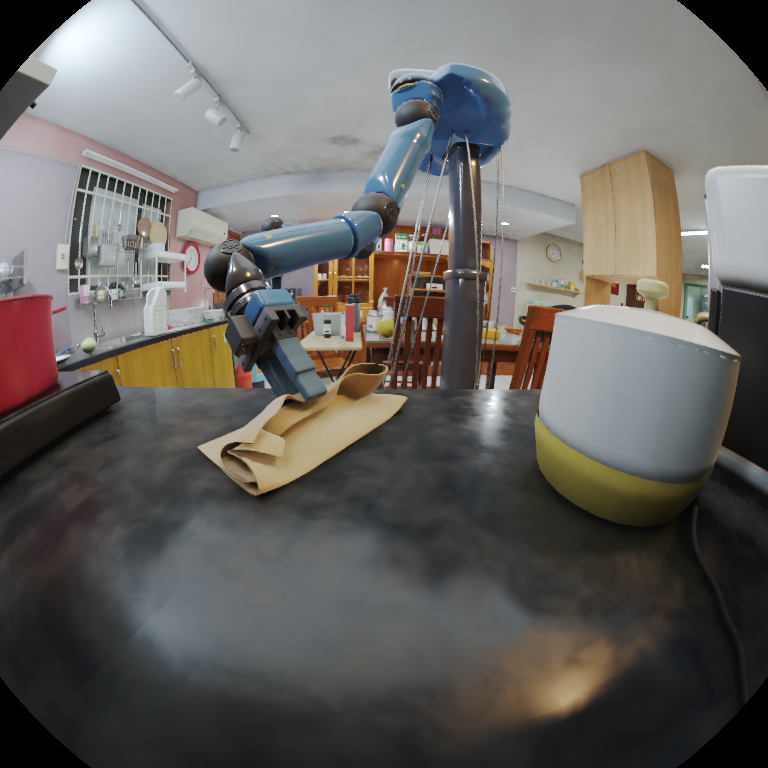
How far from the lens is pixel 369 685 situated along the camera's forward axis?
0.250 feet

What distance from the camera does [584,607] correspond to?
100mm

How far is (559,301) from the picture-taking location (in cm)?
413.9

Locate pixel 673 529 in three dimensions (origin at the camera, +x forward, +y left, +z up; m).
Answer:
(0.130, -0.235, -0.118)

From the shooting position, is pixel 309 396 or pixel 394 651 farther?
pixel 309 396

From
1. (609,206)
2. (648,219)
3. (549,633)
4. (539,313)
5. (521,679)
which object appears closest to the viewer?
(521,679)

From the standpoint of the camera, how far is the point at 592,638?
3.13 inches

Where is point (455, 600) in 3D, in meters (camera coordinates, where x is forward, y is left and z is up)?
(0.122, -0.038, -0.116)

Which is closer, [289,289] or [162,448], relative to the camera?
[162,448]

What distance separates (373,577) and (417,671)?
63 millimetres

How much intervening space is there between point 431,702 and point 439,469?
194 millimetres

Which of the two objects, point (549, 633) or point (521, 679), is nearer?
point (521, 679)

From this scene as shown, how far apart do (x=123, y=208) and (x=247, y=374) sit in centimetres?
198.8

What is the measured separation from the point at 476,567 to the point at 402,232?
4.245 m

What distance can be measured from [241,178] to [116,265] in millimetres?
1531

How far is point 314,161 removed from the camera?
6.714ft

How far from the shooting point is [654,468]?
125mm

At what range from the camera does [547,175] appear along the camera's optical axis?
1.891 metres

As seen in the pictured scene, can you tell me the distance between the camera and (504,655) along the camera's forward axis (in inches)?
3.37

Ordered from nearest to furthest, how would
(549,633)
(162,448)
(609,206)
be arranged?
(549,633)
(162,448)
(609,206)

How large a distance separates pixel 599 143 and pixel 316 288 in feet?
11.095

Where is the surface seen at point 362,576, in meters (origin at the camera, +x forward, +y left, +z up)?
(0.140, 0.012, -0.109)

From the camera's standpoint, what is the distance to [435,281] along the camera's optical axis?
155.96 inches
